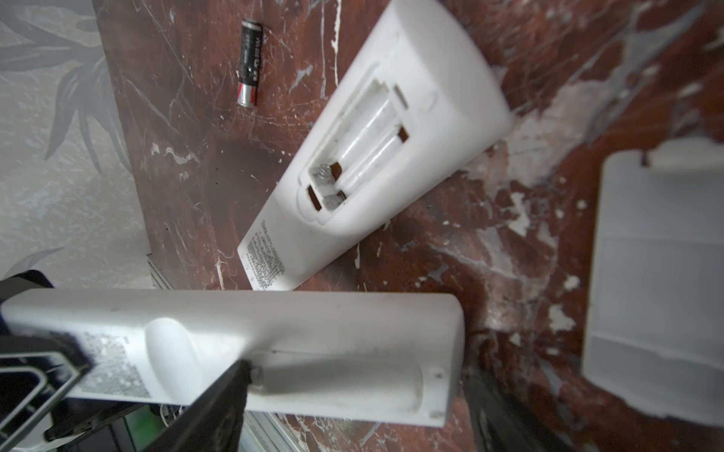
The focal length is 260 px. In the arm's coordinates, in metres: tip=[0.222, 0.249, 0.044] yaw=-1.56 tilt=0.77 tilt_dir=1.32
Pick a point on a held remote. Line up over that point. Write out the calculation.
Held remote: pixel (313, 343)
Going straight down, the gripper lands at: (349, 373)
Gap right in the image ~ -0.008 m
Gap up in the image ~ 0.014 m
Image right, in the arm's axes = (cos(yaw), sin(yaw)) = (cos(-1.56), sin(-1.56)) = (0.011, -1.000)
Image up, in the arm's axes = (-sin(yaw), cos(yaw)) = (1.000, 0.011)
Move = gap right * image right + gap up * image up = -0.008 * (0.011, -1.000) + 0.014 * (1.000, 0.011) = (0.014, 0.008) m
Goal = tip + move = (0.222, 0.249) + (0.014, 0.008) = (0.236, 0.257) m
Length of the move = sqrt(0.014**2 + 0.008**2) = 0.016 m
Lined up before the move (within 0.02 m)? 0.016 < 0.02, so yes
